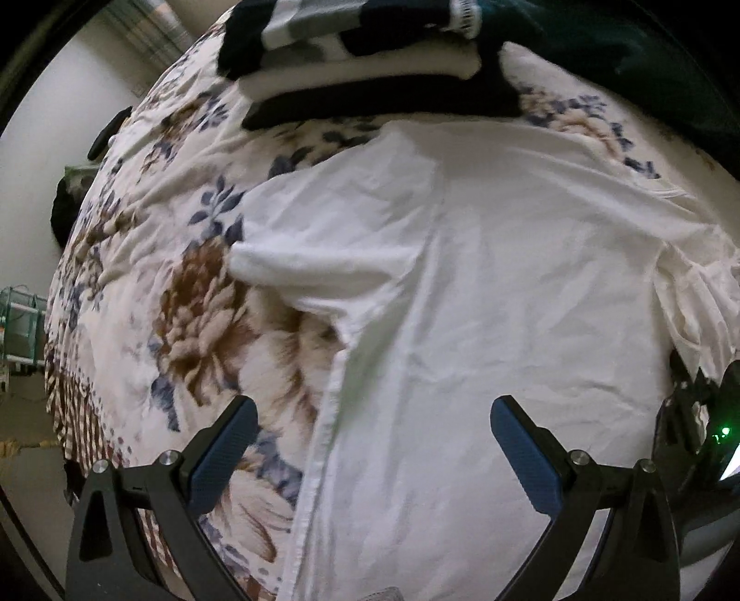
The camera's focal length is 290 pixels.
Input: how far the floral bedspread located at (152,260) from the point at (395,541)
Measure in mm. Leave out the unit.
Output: 366
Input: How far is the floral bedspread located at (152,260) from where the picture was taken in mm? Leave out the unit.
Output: 253
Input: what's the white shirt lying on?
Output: a floral bedspread
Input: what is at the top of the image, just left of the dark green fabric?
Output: It's a stack of folded cloth items, black, white and patterned.
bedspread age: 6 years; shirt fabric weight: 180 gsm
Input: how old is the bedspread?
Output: 6 years
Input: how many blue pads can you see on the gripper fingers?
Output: There are two blue pads.
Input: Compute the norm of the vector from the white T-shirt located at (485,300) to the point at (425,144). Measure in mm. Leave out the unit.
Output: 141
